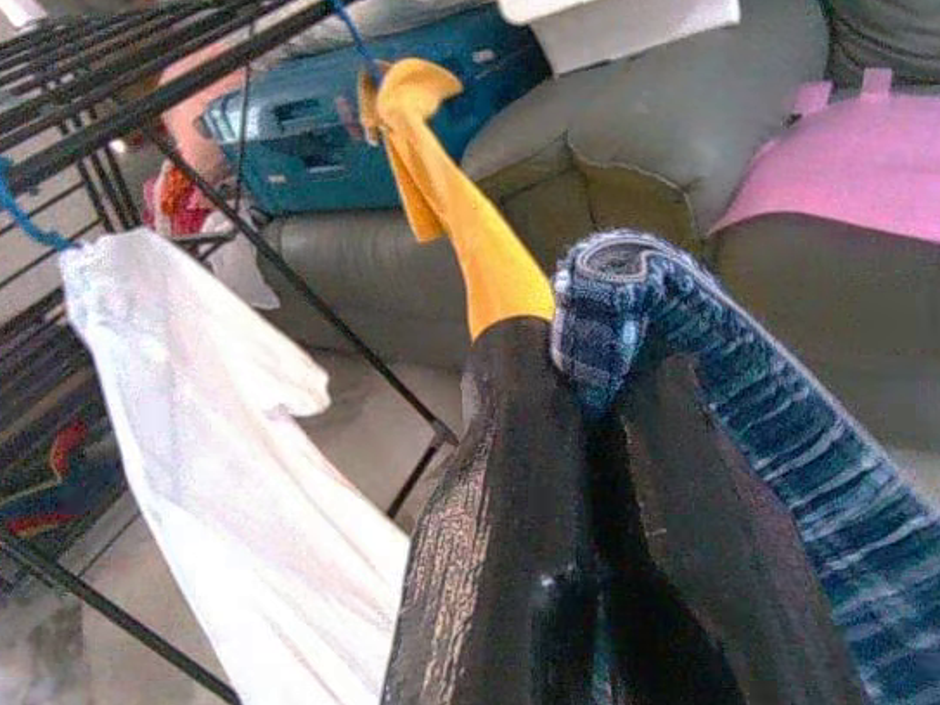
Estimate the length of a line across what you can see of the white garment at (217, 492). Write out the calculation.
Physical size ≈ 14.7 cm
Endpoints: (149, 526), (312, 445)
Apparent size = √((312 − 149)² + (526 − 445)²) = 182 px
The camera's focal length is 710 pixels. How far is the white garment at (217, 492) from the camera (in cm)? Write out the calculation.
Distance from the camera = focal length × physical size / apparent size = 710 × 14.7 / 182 = 57.3 cm
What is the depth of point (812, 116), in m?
0.988
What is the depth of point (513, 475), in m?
0.065
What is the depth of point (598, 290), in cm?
7.6
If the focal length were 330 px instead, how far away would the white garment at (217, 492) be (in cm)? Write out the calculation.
Distance from the camera = focal length × physical size / apparent size = 330 × 14.7 / 182 = 26.7 cm
